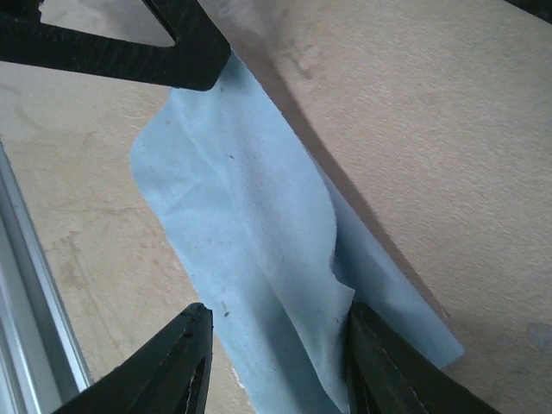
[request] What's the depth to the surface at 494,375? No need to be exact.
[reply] 8 centimeters or so.
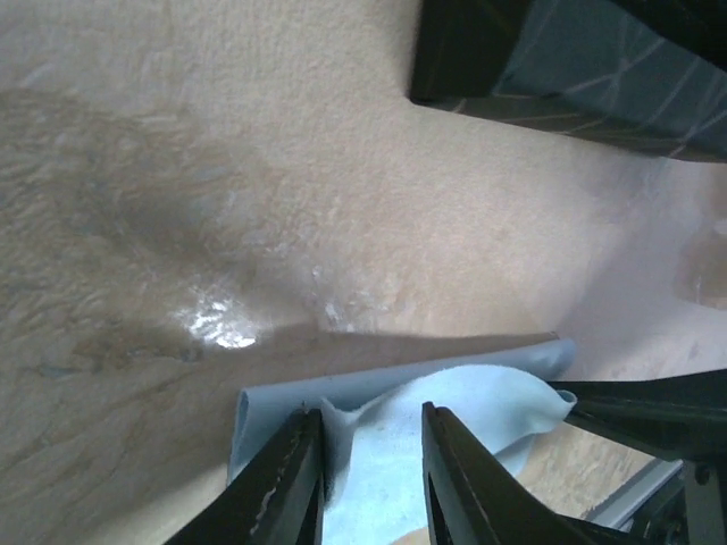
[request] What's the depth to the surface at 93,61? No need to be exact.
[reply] 6 centimeters or so.
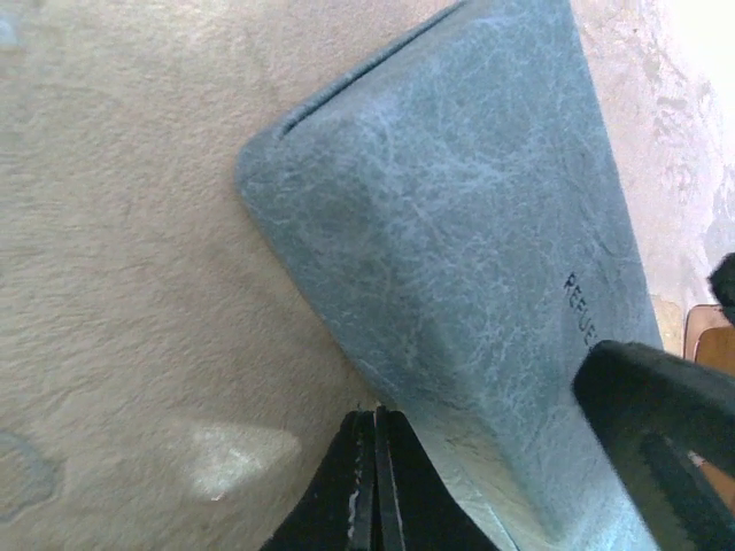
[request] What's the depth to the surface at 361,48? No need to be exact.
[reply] 9 centimeters or so.
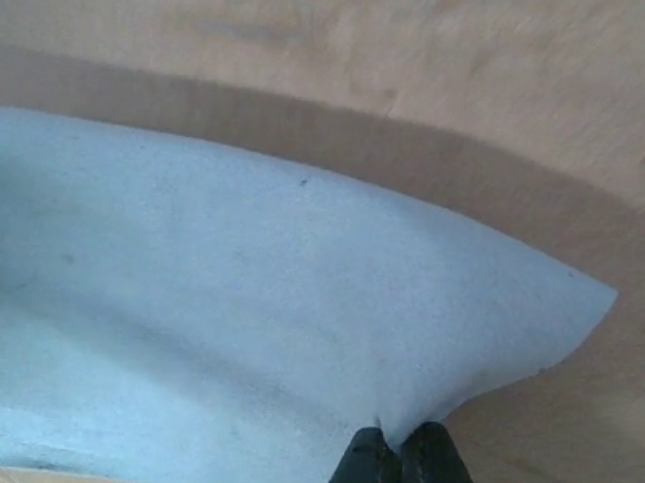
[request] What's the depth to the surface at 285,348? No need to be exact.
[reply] 11 centimeters or so.
